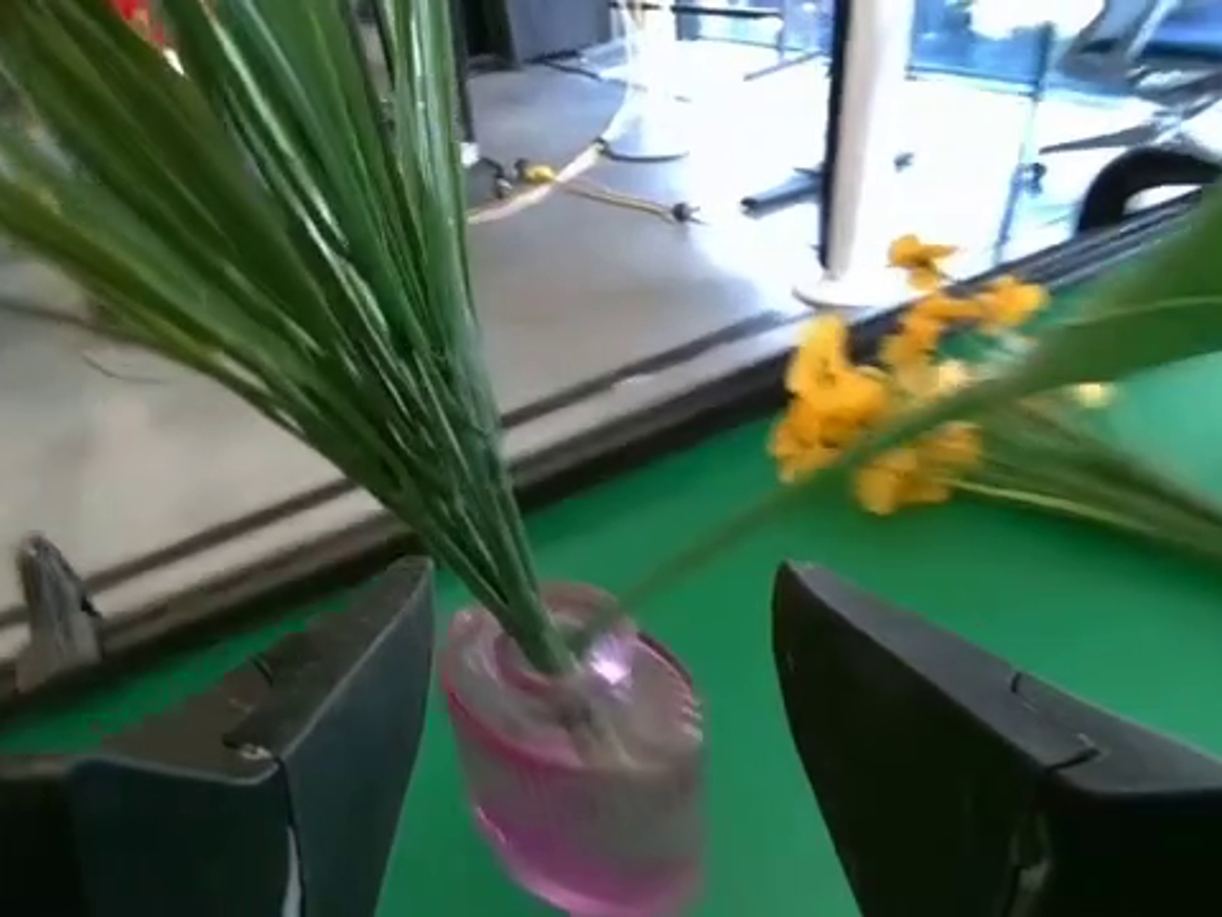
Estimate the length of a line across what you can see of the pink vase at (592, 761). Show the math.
Physical span ~ 4.8 cm
Edge pixels: (462, 761), (701, 761)
Span in the image = 701 - 462 = 239 px
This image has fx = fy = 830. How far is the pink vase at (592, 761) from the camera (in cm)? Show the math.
Depth = focal length * physical span / span in the image = 830 * 4.8 / 239 = 16.7 cm
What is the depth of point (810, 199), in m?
2.897
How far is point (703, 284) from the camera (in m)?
2.466
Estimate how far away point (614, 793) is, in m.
0.154
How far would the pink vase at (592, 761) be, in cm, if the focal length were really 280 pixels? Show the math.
Depth = focal length * physical span / span in the image = 280 * 4.8 / 239 = 5.6 cm
